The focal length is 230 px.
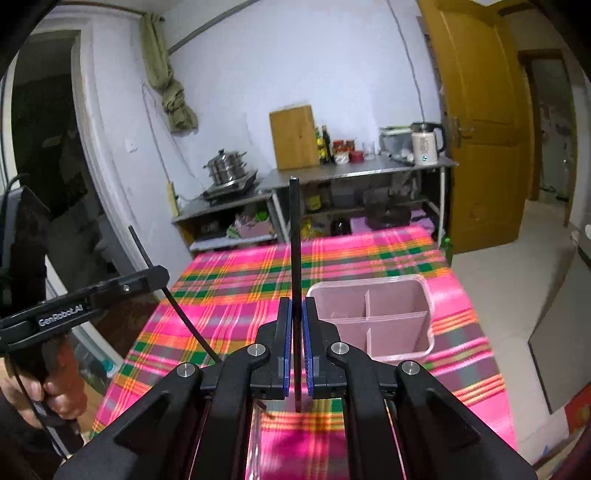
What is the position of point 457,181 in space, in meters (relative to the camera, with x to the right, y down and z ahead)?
(1.038, -0.422, 1.124)

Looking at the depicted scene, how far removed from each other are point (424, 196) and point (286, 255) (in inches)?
51.43

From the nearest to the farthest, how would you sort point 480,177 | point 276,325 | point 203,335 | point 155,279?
point 276,325
point 155,279
point 203,335
point 480,177

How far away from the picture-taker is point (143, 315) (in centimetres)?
166.5

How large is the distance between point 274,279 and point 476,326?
17.95 inches

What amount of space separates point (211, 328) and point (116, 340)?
72.32 inches

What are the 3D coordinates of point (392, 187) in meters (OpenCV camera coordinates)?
(0.683, -0.422, 1.433)

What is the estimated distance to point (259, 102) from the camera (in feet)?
4.56

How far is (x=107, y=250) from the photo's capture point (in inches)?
76.59

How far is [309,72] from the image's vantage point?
123.1cm

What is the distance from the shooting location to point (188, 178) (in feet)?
5.21

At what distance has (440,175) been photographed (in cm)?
106.6

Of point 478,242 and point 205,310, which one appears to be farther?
point 478,242

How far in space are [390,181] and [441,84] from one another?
2.614 feet

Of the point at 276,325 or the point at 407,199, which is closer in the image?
the point at 276,325

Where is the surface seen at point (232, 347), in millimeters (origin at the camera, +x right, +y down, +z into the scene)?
(-119, 191, 399)

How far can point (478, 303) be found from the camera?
1013 millimetres

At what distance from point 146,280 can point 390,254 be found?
1.725 feet

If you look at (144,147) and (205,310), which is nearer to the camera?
(205,310)

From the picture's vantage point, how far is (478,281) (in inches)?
44.73

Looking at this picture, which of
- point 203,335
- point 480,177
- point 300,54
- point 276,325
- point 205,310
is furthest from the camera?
point 300,54

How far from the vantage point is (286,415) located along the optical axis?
0.27 m

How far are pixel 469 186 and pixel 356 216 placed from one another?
0.85m
